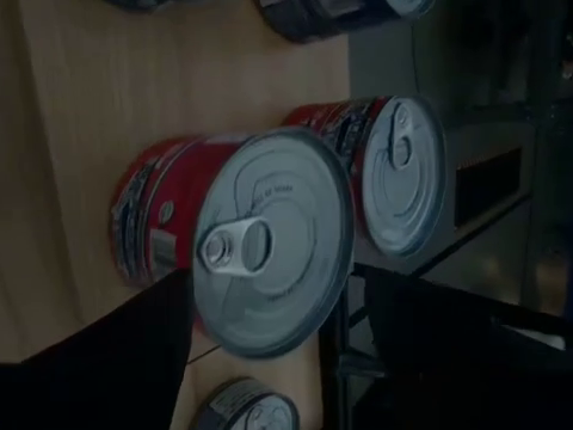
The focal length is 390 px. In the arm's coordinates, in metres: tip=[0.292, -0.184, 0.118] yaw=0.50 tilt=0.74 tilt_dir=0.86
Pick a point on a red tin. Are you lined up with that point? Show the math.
Red tin: pixel (270, 244)
Spot straight below the gripper: (229, 267)
Error right in the picture: about 0.021 m
Error up in the picture: about 0.005 m
Picture right, in the arm's axes = (cos(yaw), sin(yaw)) = (cos(0.50), sin(0.50)) = (0.878, 0.479)
Picture up, in the arm's axes = (-sin(yaw), cos(yaw)) = (-0.479, 0.878)
Move = error right * picture right + error up * picture up = 0.021 * (0.878, 0.479) + 0.005 * (-0.479, 0.878) = (0.016, 0.014) m
New position = tip + move = (0.292, -0.184) + (0.016, 0.014) = (0.308, -0.170) m
Distance to move = sqrt(0.016^2 + 0.014^2) = 0.021 m
Lined up (within 0.02 m)? 0.021 >= 0.02, so no
